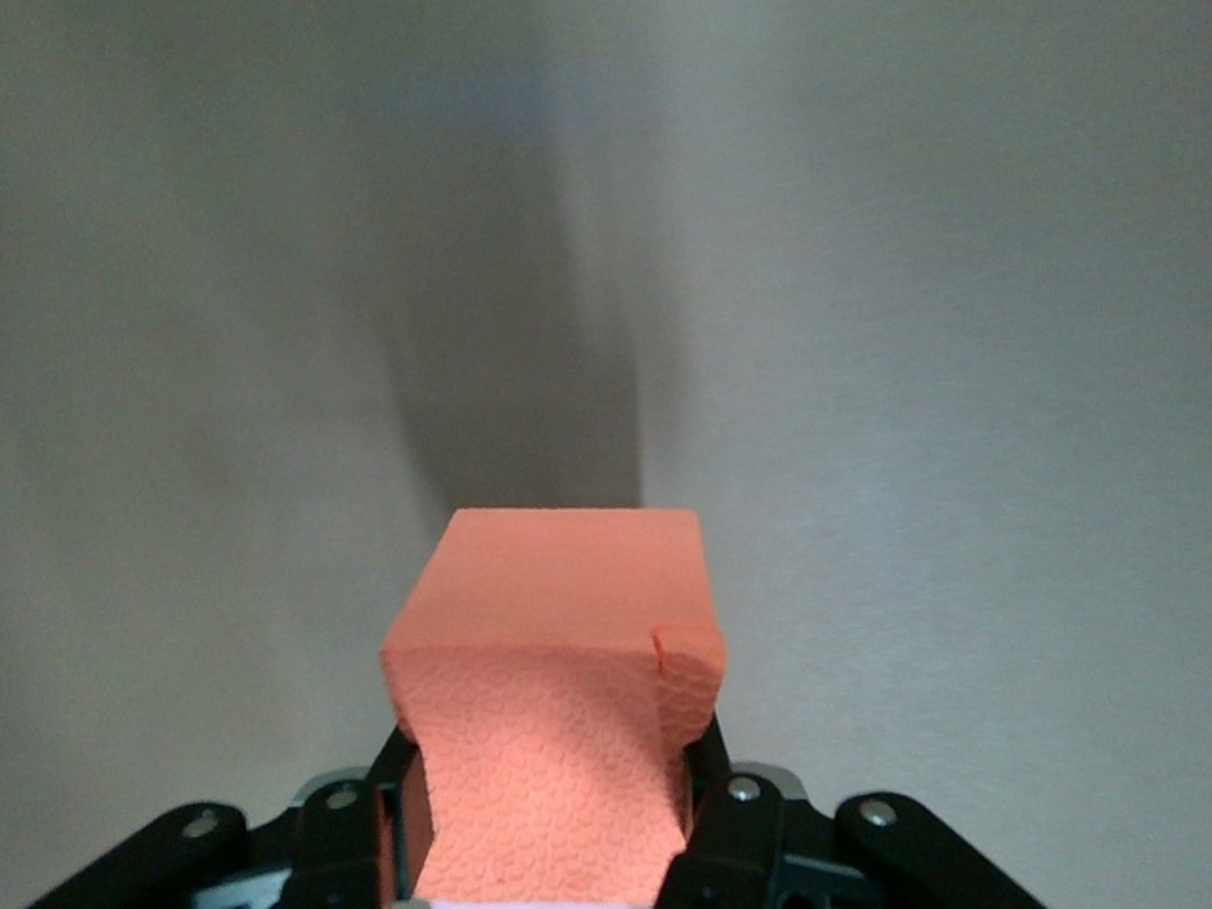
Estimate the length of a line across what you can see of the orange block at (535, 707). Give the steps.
True size ≈ 5.4 cm
Endpoints: (394, 707), (712, 707)
Size in pixels = 712 − 394 = 318 px
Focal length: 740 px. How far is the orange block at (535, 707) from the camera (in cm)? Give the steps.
Depth = focal length × true size / size in pixels = 740 × 5.4 / 318 = 12.6 cm
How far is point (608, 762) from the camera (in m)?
0.124
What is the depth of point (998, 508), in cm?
22.5
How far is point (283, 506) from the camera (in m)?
0.251
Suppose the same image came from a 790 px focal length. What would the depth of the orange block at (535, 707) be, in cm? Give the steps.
Depth = focal length × true size / size in pixels = 790 × 5.4 / 318 = 13.4 cm
